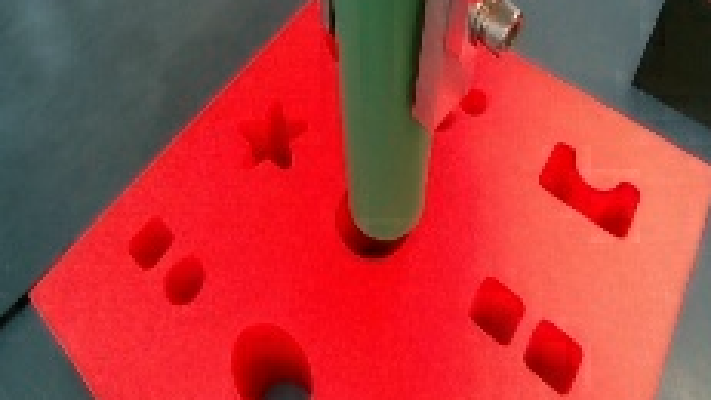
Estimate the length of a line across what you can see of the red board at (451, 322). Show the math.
Real size ≈ 24.9 cm
Edges: (96, 221), (656, 381)
Size in pixels = √((656 - 96)² + (381 - 221)²) = 582 px
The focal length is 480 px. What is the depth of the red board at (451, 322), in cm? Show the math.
Depth = focal length × real size / size in pixels = 480 × 24.9 / 582 = 20.5 cm
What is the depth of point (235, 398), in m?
0.188
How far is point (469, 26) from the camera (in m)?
0.113
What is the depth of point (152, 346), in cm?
20.1
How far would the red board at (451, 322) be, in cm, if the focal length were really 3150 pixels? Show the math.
Depth = focal length × real size / size in pixels = 3150 × 24.9 / 582 = 134.8 cm
